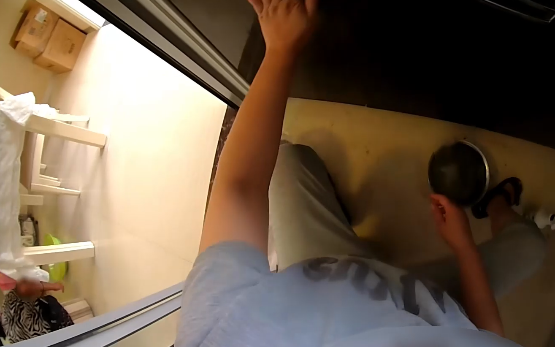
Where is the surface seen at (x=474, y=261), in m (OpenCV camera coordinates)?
(0.331, 0.157, 0.331)

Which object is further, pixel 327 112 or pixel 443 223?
pixel 327 112

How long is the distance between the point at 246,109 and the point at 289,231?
25.5 cm

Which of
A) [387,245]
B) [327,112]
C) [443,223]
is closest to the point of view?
[443,223]

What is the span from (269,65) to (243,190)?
172mm

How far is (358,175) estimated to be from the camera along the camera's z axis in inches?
33.99

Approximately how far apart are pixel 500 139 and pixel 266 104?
90.1 centimetres

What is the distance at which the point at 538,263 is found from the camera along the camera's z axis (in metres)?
0.314

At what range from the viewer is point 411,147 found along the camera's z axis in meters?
0.799

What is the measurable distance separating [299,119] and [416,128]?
0.427 m

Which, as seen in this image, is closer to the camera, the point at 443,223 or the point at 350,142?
the point at 443,223

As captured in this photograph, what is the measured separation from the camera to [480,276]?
0.314 meters

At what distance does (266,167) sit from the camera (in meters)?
0.332

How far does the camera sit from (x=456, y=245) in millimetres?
359

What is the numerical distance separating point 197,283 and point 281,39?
0.311 meters

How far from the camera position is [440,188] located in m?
0.725

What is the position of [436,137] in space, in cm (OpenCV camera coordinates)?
(54.4, -12.8, 77.2)

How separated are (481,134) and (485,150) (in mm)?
64

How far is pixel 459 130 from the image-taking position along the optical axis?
0.757 meters

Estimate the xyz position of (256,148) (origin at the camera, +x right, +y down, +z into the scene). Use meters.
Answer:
(-0.026, -0.031, 0.317)

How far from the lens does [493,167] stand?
2.331ft

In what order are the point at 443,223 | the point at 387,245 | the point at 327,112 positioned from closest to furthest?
the point at 443,223, the point at 387,245, the point at 327,112
